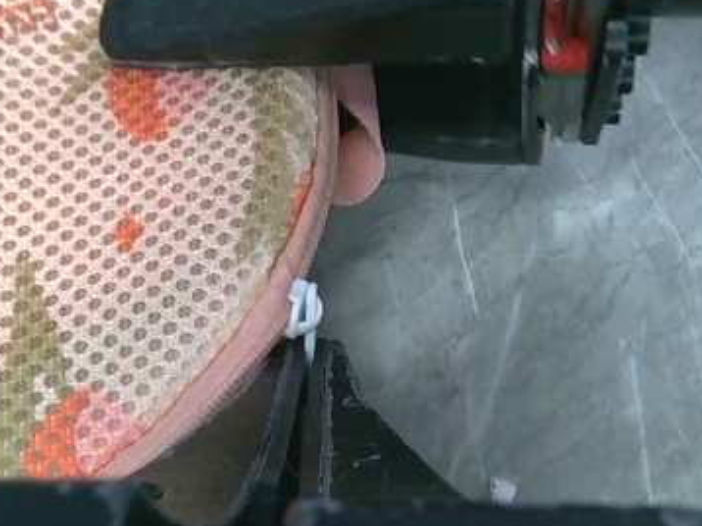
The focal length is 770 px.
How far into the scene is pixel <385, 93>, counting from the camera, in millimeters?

174 millimeters

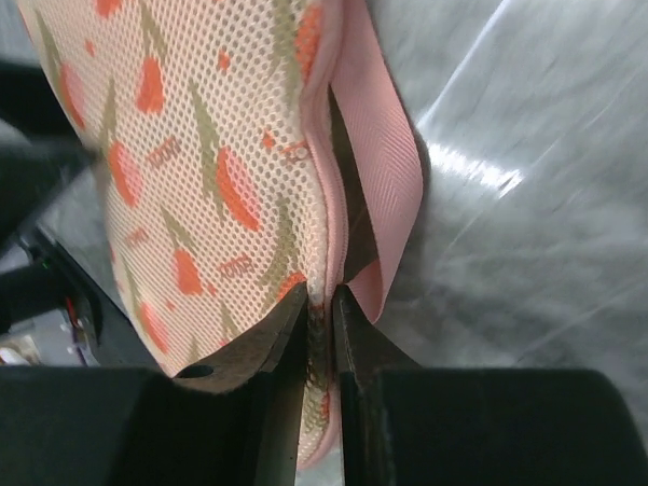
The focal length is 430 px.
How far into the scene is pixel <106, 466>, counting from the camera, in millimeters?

31 millimeters

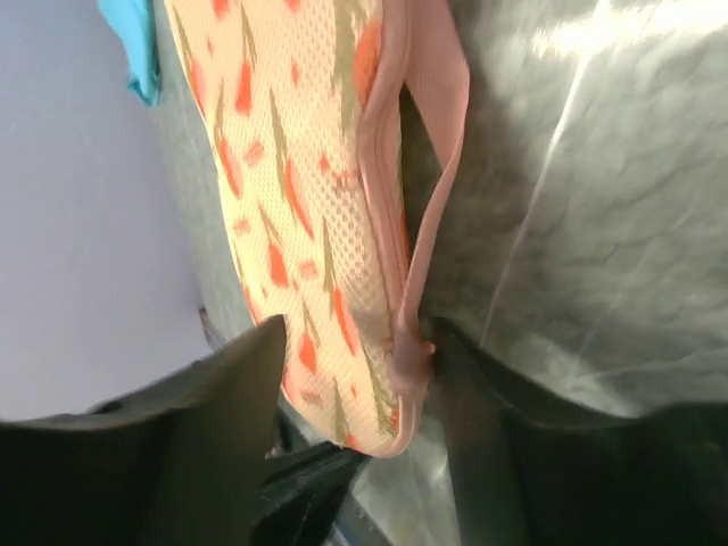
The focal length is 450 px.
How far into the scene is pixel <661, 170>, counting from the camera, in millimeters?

100 millimeters

